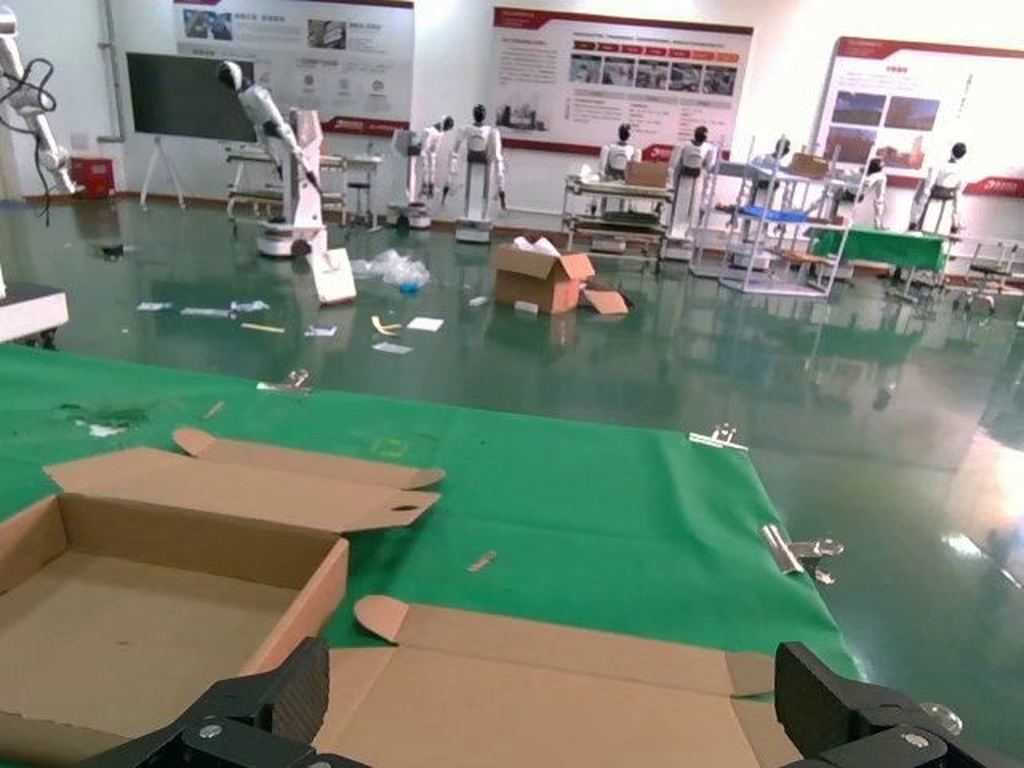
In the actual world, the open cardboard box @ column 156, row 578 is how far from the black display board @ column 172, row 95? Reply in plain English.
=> The open cardboard box @ column 156, row 578 and the black display board @ column 172, row 95 are 745.2 centimeters apart.
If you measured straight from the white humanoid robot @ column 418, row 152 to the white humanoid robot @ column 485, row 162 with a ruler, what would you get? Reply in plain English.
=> Between the white humanoid robot @ column 418, row 152 and the white humanoid robot @ column 485, row 162, the distance is 76.6 centimeters.
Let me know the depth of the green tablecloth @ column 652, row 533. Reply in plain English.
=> The z-distance from the camera to the green tablecloth @ column 652, row 533 is 61.9 centimeters.
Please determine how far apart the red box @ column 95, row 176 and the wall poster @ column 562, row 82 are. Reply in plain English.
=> A straight line from the red box @ column 95, row 176 to the wall poster @ column 562, row 82 would be 502.2 centimeters long.
